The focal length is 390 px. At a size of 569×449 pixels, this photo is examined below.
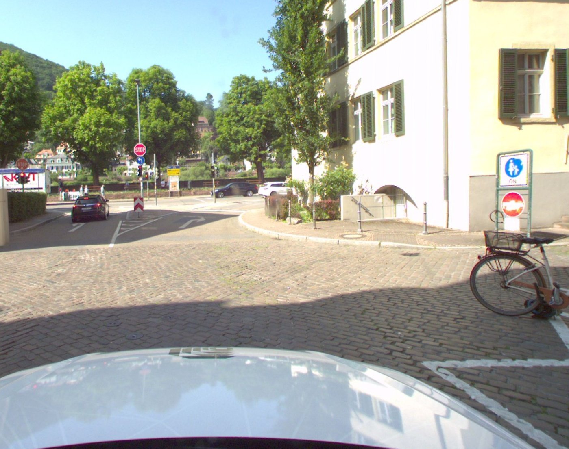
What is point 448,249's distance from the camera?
9.95 meters

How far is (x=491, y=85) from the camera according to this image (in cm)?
1199

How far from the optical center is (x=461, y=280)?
688cm

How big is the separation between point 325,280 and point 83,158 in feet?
152

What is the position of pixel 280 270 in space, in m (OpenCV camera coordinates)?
(-0.15, 0.82, 7.50)

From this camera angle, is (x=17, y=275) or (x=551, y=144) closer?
(x=17, y=275)

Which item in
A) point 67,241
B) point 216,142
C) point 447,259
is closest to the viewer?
point 447,259

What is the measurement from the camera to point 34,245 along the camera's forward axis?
10.9 m

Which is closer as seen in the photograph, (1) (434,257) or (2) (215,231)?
(1) (434,257)

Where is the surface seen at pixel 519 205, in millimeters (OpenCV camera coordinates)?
(5256, -484, 10683)

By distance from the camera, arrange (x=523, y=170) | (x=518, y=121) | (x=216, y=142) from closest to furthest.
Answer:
1. (x=523, y=170)
2. (x=518, y=121)
3. (x=216, y=142)

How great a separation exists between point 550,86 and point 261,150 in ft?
129

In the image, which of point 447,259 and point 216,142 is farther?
point 216,142

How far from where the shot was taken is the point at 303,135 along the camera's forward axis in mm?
16931

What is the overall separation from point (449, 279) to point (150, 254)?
19.8 ft

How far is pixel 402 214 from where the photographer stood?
16.0 metres

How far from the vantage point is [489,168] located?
1223cm

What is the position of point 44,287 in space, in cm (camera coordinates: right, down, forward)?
(-387, 103, 574)

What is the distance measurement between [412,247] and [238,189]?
31267mm

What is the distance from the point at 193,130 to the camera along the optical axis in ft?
156

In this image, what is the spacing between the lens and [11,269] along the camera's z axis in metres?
7.29

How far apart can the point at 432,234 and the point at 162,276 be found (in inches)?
295

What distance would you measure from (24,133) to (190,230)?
41570mm
